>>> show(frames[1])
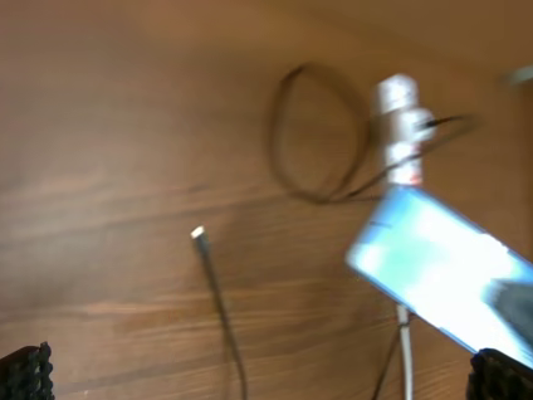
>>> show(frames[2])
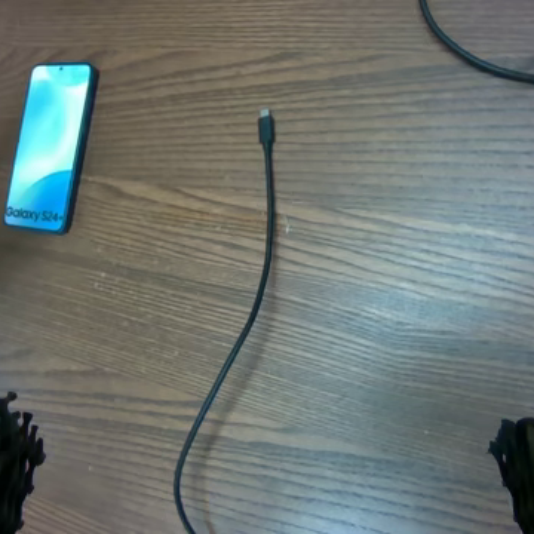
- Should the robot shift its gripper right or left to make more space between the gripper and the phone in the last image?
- right
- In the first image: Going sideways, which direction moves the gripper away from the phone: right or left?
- left
